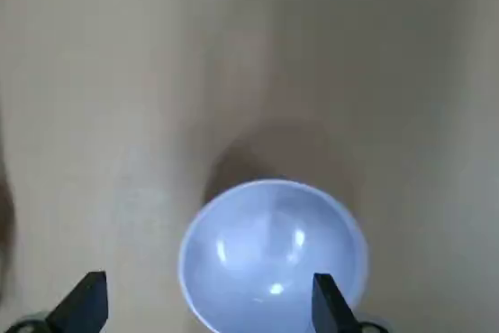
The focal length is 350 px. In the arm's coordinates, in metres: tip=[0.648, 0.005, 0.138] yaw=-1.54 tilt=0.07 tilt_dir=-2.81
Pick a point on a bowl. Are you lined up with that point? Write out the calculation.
Bowl: at (256, 245)
Going straight down, the gripper lands at: (218, 206)
Error right in the image ≈ 0.030 m
Error up in the image ≈ -0.042 m
Image right, in the arm's axes = (cos(yaw), sin(yaw)) = (cos(-1.54), sin(-1.54)) = (0.031, -1.000)
Image up, in the arm's axes = (-sin(yaw), cos(yaw)) = (1.000, 0.031)
Move = error right × image right + error up × image up = 0.030 × (0.031, -1.000) + (-0.042) × (1.000, 0.031) = (-0.041, -0.031) m
New position = tip + move = (0.648, 0.005) + (-0.041, -0.031) = (0.607, -0.026) m
Length of the move = √((-0.041)² + (-0.031)²) = 0.051 m
Lined up (within 0.02 m)? 0.051 ≥ 0.02, so no
